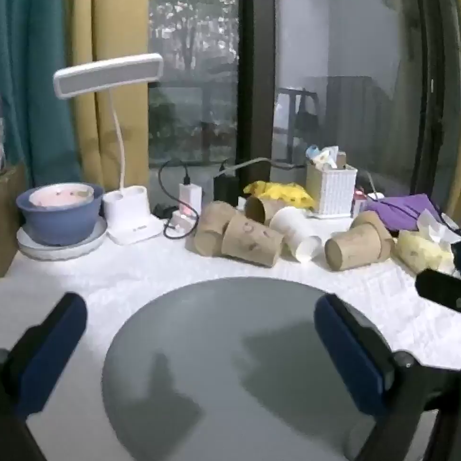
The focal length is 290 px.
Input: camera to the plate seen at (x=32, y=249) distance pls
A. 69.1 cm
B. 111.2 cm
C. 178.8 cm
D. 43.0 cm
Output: D.
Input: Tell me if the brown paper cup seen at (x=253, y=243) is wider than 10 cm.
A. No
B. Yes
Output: A.
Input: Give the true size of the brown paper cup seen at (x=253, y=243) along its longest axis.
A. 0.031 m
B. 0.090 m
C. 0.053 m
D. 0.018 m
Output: B.
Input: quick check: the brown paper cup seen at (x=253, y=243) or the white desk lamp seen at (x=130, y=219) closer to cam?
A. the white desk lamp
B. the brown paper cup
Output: B.
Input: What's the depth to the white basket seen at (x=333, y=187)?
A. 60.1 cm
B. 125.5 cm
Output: A.
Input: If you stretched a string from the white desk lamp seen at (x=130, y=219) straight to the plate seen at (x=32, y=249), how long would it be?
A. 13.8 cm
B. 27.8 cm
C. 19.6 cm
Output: C.
